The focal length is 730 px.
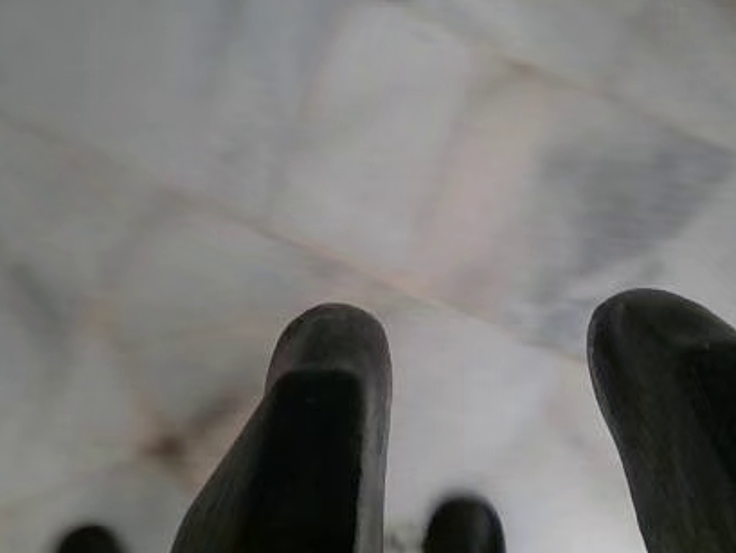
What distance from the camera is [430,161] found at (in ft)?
2.300

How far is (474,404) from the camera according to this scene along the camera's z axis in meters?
0.645

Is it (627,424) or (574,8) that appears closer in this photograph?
(627,424)

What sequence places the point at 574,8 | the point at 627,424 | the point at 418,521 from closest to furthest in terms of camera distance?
the point at 627,424
the point at 418,521
the point at 574,8

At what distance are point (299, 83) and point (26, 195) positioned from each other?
12.98 inches

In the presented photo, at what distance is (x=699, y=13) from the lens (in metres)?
0.765

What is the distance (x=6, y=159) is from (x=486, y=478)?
2.062 ft

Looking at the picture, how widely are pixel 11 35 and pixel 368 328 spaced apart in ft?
2.981

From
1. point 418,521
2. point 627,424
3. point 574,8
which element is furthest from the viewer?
point 574,8

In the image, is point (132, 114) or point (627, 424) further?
point (132, 114)

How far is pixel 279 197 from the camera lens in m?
0.714

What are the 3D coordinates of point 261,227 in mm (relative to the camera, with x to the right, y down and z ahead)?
(-104, -47, 708)

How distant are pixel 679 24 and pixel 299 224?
1.499ft

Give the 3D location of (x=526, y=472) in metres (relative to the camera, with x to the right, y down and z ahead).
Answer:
(0.140, 0.175, 0.628)

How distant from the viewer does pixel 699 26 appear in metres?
0.759

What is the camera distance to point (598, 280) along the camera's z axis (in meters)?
0.660

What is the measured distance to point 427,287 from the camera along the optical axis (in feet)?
2.200

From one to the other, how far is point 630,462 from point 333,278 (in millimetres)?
595

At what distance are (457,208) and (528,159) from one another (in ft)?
0.279

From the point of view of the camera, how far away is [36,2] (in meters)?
0.862

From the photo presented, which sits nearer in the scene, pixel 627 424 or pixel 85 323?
pixel 627 424

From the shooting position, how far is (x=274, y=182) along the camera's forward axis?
721 millimetres

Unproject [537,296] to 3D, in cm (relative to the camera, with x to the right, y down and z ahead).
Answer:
(15.6, 1.8, 66.1)
